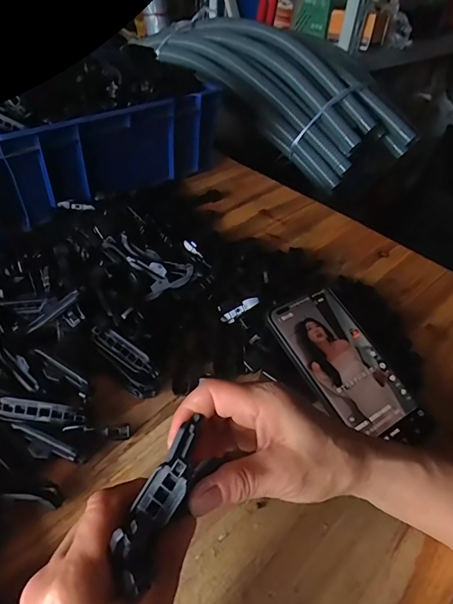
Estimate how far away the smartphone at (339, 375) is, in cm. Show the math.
Edge pixels: (298, 298), (403, 443)
True size parallel to the image plane ~ 16.2 cm
Size in the image = sqrt((403 - 298)**2 + (443 - 298)**2) = 179 px
Focal length ~ 400 px
Distance = focal length * true size / size in the image = 400 * 16.2 / 179 = 36.2 cm
